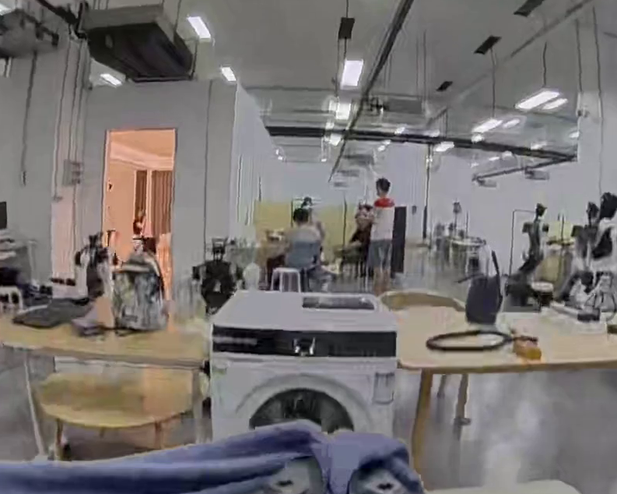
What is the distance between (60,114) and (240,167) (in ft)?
9.09

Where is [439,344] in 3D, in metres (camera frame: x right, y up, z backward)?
(0.456, -0.340, -1.474)

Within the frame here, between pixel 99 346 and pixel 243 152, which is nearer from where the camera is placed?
pixel 99 346

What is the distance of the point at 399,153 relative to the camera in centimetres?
815.7

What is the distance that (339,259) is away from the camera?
6982 millimetres

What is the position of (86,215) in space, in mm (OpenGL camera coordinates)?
(-3292, 491, -6067)

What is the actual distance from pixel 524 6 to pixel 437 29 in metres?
1.97

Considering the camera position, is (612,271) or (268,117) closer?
(612,271)

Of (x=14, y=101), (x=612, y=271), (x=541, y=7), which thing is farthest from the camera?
(x=541, y=7)

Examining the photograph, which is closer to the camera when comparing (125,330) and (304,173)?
(125,330)

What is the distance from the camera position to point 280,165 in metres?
8.31

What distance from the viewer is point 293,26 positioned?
828.3cm

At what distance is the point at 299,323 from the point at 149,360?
0.51 meters

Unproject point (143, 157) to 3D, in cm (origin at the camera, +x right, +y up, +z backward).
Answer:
(-251.2, 137.7, -638.5)

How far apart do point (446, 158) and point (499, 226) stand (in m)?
1.59

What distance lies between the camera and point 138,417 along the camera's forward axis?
150.8 cm

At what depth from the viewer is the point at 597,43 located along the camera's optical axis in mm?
5209

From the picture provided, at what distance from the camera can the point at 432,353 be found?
1437 mm

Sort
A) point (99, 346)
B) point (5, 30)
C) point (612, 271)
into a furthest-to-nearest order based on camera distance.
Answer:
point (5, 30)
point (612, 271)
point (99, 346)

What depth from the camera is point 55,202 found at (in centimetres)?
547.3

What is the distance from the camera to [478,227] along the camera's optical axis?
7.59 metres

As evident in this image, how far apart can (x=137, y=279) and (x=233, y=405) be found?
0.60 metres

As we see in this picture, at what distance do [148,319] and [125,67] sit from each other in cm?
510.5
